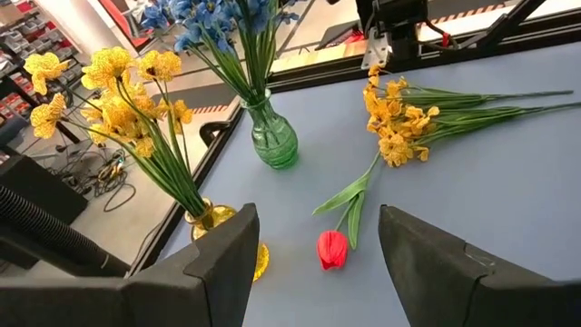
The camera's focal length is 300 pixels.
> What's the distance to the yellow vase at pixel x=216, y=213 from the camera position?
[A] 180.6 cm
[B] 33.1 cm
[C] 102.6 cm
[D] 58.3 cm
B
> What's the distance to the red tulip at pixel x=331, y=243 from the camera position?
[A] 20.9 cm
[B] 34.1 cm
B
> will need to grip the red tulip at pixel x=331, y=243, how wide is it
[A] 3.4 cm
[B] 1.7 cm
A
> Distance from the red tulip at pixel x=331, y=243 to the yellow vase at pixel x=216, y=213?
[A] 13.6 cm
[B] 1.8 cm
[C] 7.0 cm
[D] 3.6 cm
A
